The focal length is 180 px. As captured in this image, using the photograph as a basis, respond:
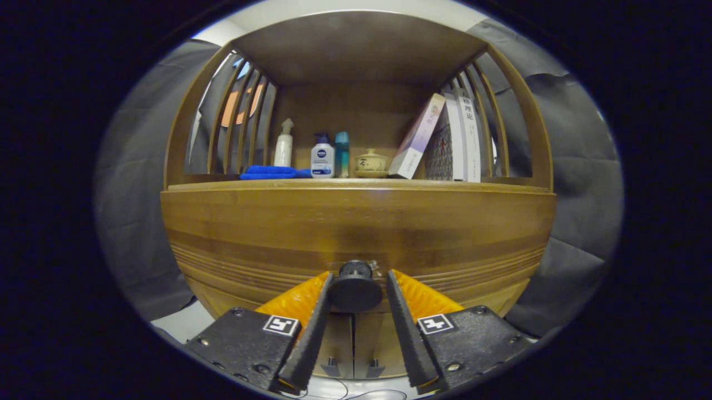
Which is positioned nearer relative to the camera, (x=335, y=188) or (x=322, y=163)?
(x=335, y=188)

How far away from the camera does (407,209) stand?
13.3 cm

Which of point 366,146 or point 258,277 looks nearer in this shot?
point 258,277

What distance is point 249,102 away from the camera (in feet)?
0.952

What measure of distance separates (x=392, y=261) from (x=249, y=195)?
0.442 ft

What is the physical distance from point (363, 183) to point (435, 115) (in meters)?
0.296

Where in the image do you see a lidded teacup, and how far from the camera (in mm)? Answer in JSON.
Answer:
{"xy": [371, 162], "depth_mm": 400}

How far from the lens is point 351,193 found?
0.131 metres

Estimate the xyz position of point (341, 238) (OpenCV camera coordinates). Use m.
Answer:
(-0.015, 0.031, 0.136)

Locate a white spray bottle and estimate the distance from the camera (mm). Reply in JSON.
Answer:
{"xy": [283, 145], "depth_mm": 420}

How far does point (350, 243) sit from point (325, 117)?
1.512ft

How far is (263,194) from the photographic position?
0.127 m

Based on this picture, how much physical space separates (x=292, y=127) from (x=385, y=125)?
271 millimetres

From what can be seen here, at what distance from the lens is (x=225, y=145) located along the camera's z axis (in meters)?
0.260

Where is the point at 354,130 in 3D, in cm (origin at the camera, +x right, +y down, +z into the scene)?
(-1.8, -23.4, 46.6)

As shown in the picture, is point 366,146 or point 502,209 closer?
point 502,209

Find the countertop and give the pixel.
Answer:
(222,186)

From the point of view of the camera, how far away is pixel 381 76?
40.0cm

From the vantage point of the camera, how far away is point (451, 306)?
0.258 ft

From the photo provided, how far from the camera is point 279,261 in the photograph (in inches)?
5.41

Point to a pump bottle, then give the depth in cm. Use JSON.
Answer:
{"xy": [322, 156], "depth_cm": 43.0}

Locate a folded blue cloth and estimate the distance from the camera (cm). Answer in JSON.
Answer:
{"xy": [270, 172], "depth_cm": 33.6}
